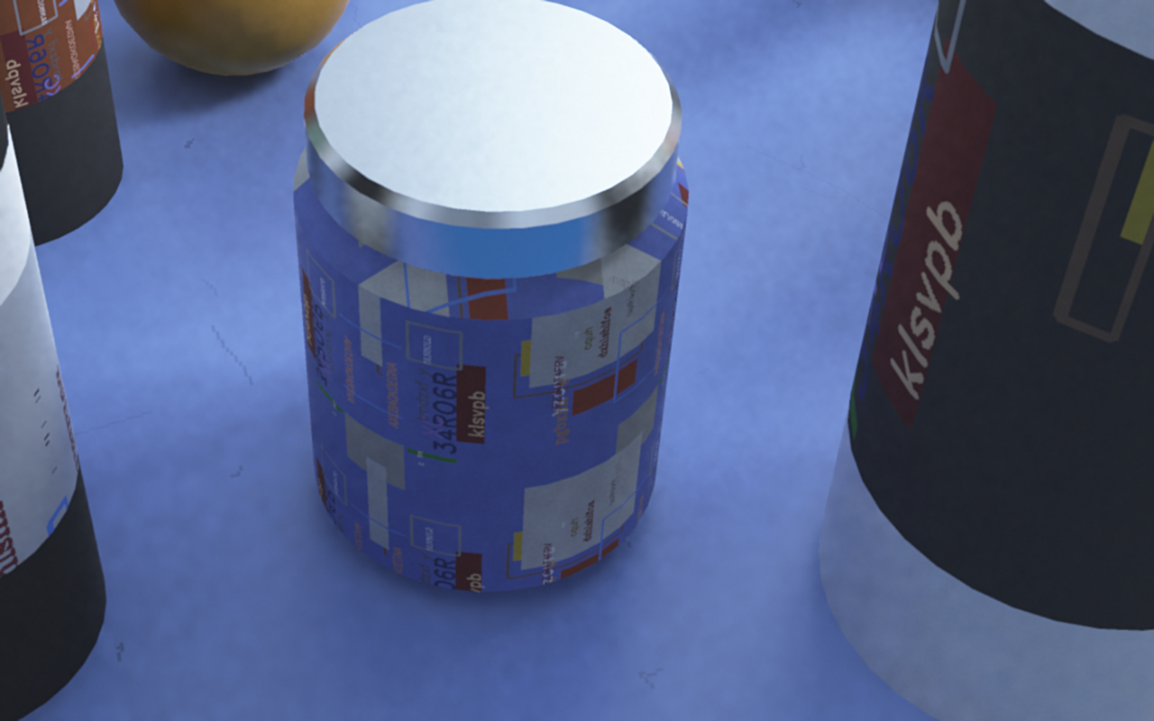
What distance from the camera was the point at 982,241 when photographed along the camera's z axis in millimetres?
283

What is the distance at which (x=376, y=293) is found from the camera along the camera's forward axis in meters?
0.312

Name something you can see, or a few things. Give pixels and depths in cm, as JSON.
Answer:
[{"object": "jar", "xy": [489, 287], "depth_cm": 30.9}]

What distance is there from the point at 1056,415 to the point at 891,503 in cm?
5.0

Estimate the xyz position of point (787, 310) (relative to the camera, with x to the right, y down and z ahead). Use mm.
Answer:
(50, -12, 433)

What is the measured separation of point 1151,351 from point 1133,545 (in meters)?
0.044

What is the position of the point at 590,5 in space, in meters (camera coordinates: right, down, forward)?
(0.004, -0.101, 0.520)

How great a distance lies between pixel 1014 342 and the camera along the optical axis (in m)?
0.287

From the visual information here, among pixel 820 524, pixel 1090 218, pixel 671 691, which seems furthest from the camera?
pixel 820 524

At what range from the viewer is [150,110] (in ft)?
1.560

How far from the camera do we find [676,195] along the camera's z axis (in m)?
0.332

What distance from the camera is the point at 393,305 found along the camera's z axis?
0.312m

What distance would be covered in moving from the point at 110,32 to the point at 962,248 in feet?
0.957

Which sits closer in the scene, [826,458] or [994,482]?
[994,482]

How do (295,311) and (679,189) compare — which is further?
(295,311)

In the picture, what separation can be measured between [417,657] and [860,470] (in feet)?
0.307

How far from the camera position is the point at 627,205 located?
0.308m

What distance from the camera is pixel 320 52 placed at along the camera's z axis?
497 mm
